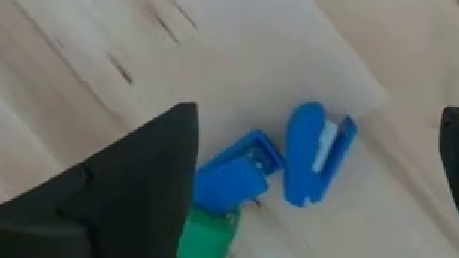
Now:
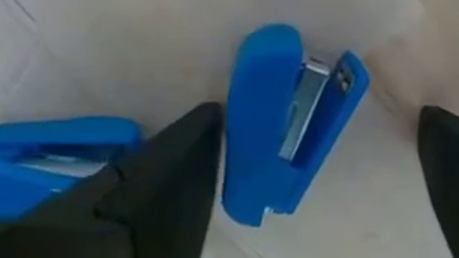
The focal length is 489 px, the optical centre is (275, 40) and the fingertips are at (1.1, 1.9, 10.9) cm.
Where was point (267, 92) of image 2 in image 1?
[308, 134]
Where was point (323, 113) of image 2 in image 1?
[335, 148]
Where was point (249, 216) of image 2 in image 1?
[298, 201]
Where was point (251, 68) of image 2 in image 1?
[298, 123]
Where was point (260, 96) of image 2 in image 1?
[304, 137]
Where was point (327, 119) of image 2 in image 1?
[337, 151]
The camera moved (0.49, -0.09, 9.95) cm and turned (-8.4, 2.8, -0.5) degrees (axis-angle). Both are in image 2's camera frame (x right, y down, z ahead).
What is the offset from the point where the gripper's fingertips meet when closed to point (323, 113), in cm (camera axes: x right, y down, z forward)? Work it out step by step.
In image 1: (335, 148)
Lens distortion: small
With the camera's turn undone = (335, 148) rotated by (8.4, -2.8, 0.5) degrees = (309, 75)
Shift in y = 75 - 113 = -38 px
Pixels from centre = 75 - 40 = 35 px
Depth = (focal length * move down - pixels from centre * move ahead) / shift = (489 * (-0.09) - 35 * 9.95) / (-38) = (-44.01 - 348.25) / (-38) = -392.26 / (-38) = 10.3 cm
Right of the camera = (x - centre x) * depth / focal length = (323 - 275) * 10.3 / 489 = 1.0 cm
Down from the camera = (y - centre y) * depth / focal length = (113 - 40) * 10.3 / 489 = 1.5 cm
From the fingertips = (right, down, depth) - fingertips = (1.0, 1.5, 10.3) - (1.1, 1.9, 10.9) = (-0.1, -0.4, -0.6) cm
Between the fingers? yes
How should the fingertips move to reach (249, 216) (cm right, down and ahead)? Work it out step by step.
In image 1: (298, 201)
Lens distortion: small
With the camera's turn undone = (298, 201) rotated by (8.4, -2.8, 0.5) degrees = (273, 125)
Shift in y = 125 - 216 = -91 px
Pixels from centre = 125 - 40 = 85 px
Depth = (focal length * move down - pixels from centre * move ahead) / shift = (489 * (-0.09) - 85 * 9.95) / (-91) = (-44.01 - 845.75) / (-91) = -889.76 / (-91) = 9.8 cm
Right of the camera = (x - centre x) * depth / focal length = (249 - 275) * 9.8 / 489 = -0.5 cm
Down from the camera = (y - centre y) * depth / focal length = (216 - 40) * 9.8 / 489 = 3.5 cm
From the fingertips = (right, down, depth) - fingertips = (-0.5, 3.5, 9.8) - (1.1, 1.9, 10.9) = (-1.6, 1.6, -1.1) cm
Between the fingers? maybe
